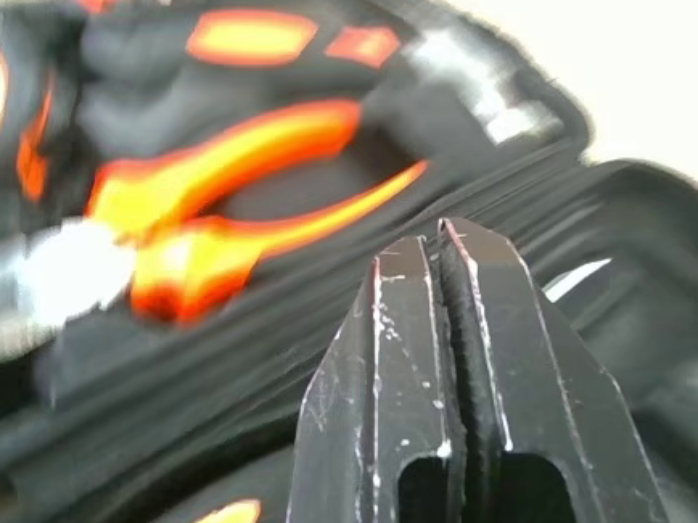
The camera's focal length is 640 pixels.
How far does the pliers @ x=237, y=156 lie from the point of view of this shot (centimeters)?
Maybe 18.2 centimeters.
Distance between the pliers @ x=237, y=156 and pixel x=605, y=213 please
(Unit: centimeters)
Around 12.0 centimeters, point to point.
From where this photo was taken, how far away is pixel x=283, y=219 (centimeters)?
Somewhere near 17.5 centimeters.
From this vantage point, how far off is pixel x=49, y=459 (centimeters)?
Depth: 11.6 centimeters.
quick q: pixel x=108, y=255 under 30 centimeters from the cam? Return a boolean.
True
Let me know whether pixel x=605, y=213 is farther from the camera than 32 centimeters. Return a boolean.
False
